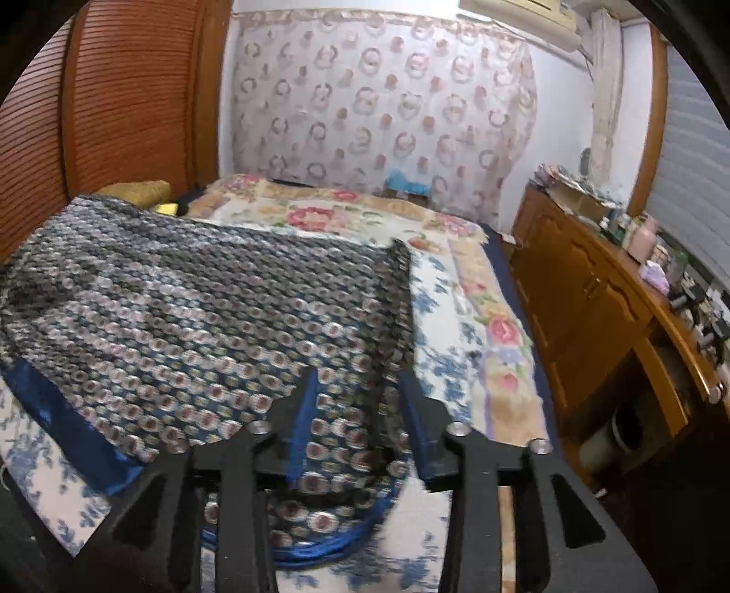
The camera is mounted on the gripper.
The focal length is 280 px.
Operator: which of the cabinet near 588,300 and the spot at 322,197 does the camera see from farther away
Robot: the spot at 322,197
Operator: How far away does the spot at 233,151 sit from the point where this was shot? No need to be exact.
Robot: 1965 millimeters
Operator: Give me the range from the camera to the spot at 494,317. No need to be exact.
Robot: 755 millimeters
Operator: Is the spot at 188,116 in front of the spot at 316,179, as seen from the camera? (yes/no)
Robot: yes
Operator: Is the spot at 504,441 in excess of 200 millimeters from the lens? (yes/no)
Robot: yes
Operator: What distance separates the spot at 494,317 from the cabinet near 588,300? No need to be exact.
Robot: 665 millimeters
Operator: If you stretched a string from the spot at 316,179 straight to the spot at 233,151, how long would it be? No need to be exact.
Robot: 801 millimeters
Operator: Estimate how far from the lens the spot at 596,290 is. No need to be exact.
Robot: 897 millimeters
